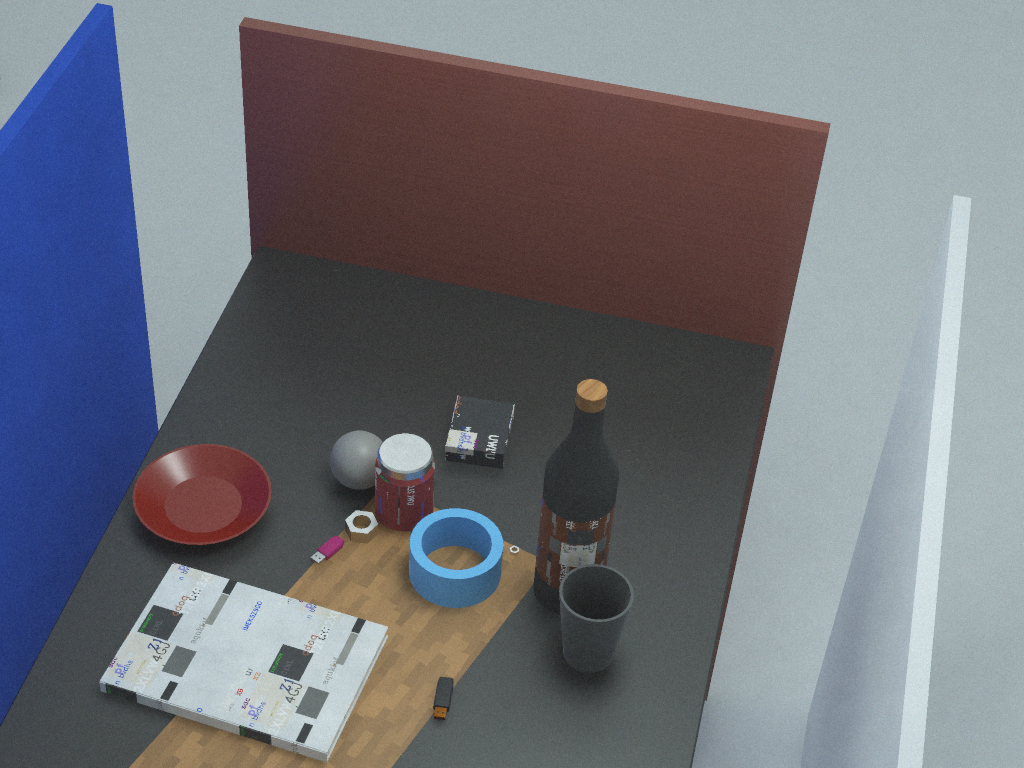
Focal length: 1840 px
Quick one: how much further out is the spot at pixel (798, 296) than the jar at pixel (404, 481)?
152cm
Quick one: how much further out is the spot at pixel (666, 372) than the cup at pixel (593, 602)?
33cm
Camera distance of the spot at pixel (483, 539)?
201cm
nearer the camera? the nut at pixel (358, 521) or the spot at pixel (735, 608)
The nut at pixel (358, 521)
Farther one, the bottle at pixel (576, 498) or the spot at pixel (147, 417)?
The spot at pixel (147, 417)
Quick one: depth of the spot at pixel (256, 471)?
207cm
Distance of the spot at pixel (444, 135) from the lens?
220cm
